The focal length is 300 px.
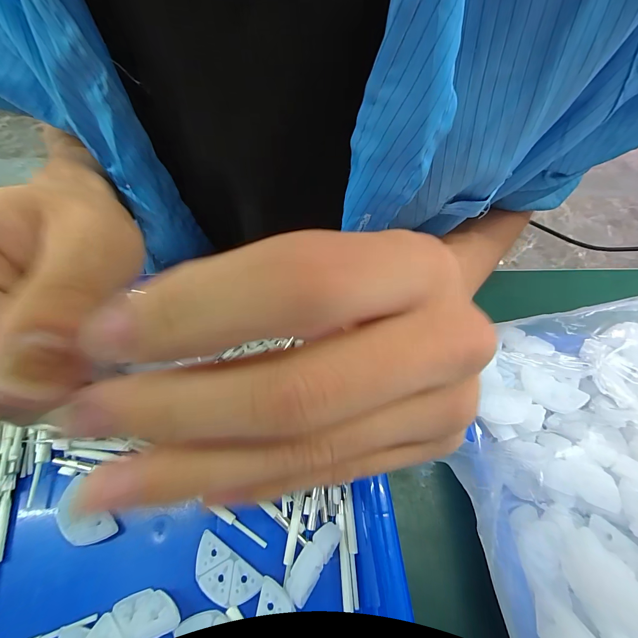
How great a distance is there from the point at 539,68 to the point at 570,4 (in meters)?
0.018

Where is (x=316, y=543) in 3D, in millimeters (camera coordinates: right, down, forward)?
(-1, 113, 152)

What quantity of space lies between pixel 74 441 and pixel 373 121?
23.5 centimetres

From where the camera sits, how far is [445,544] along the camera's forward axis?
191 millimetres

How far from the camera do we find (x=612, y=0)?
0.107 m

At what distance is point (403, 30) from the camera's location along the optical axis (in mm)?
102

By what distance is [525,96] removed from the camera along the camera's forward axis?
0.426ft

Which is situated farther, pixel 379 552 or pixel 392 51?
pixel 379 552

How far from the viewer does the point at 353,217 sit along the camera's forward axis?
0.566 feet

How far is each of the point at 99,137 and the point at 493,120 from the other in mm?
201

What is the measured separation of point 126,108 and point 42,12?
0.126 ft

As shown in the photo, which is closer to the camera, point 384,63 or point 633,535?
point 384,63

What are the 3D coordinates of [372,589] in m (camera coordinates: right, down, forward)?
(0.026, 0.133, 0.149)

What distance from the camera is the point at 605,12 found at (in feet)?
0.360

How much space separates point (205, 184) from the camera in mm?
184

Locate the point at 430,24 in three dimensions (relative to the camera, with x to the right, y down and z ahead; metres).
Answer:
(0.036, -0.094, 0.097)

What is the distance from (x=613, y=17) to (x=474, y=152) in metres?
0.057

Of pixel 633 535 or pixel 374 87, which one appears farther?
pixel 633 535

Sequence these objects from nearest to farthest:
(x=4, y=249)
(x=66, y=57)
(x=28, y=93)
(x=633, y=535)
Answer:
(x=4, y=249) → (x=66, y=57) → (x=633, y=535) → (x=28, y=93)

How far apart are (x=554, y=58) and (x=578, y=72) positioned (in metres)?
0.013

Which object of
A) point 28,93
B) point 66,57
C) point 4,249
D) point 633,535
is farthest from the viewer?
point 28,93

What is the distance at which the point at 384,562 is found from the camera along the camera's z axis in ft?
0.481

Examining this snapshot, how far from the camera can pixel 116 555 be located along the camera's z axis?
0.163 metres
